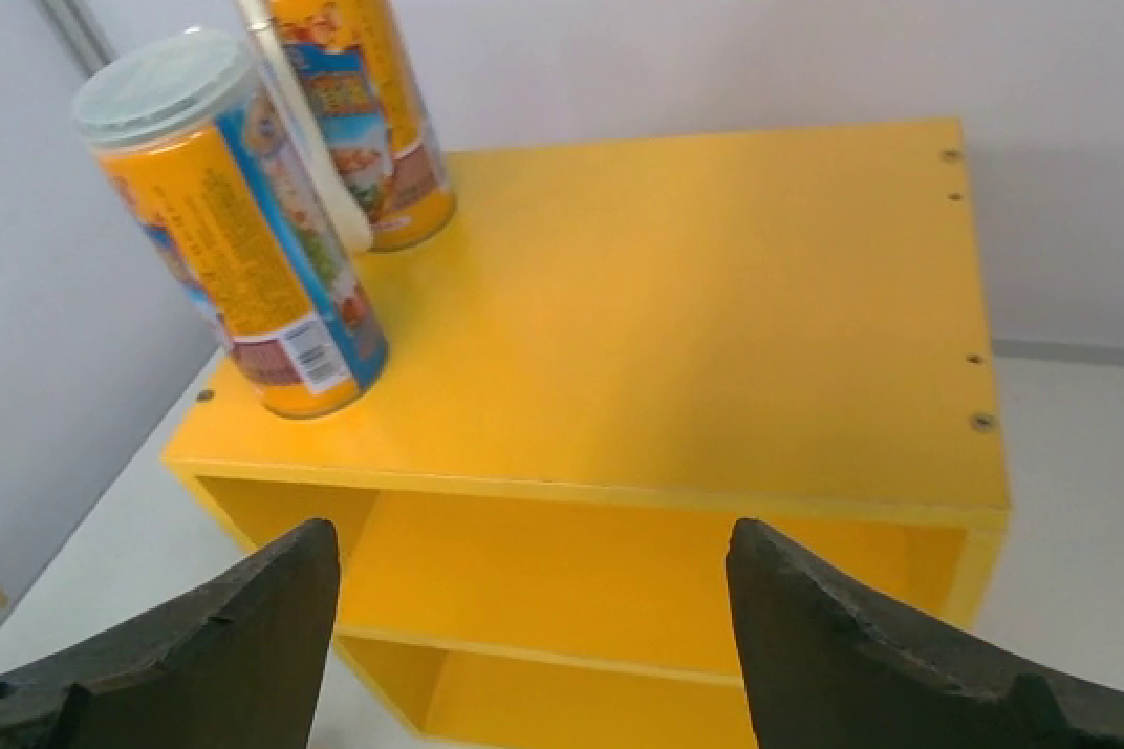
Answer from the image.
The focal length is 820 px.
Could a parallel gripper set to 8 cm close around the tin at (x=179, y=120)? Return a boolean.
True
